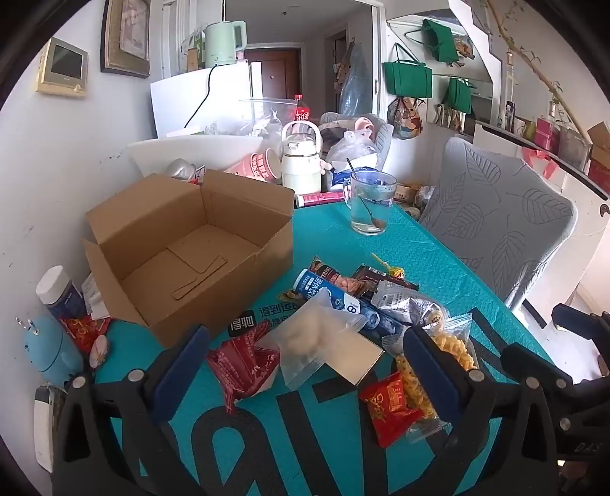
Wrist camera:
Question: how far away is the spot at <276, 226> from the camera in this shot
I need it in cm. A rough figure will do. Answer in JSON.
Answer: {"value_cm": 35}

Question: What's the depth of the spot at <210, 394> in this frame, in cm? A rough figure will do. Answer in JSON.
Answer: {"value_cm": 21}

Question: Would you say the spot at <319, 93> or the spot at <436, 242> is farther from the camera? Answer in JSON.
Answer: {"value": "spot at <319, 93>"}

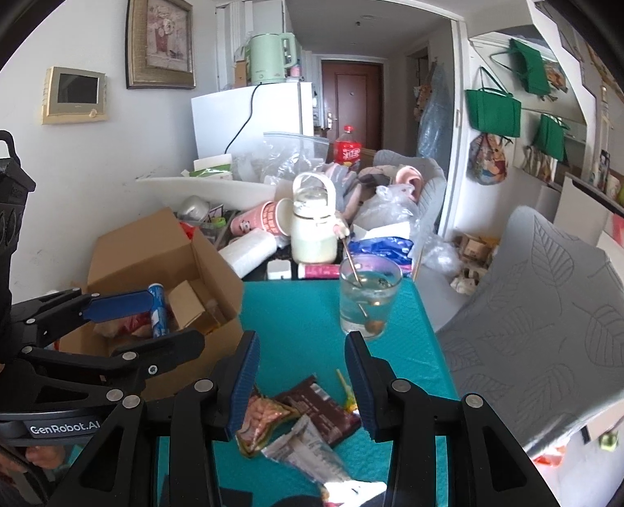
Question: how far away is the spot at <106, 274> from the camera in this shot
I need it in cm. A rough figure will do. Answer in JSON.
Answer: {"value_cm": 35}

Question: What's the depth of the spot at <253, 114> in this frame, in cm? A rough figure will do. Answer in JSON.
Answer: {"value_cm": 88}

Question: Would you say the spot at <424, 195> or the spot at <407, 358> is farther from the camera? Answer in JSON.
Answer: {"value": "spot at <424, 195>"}

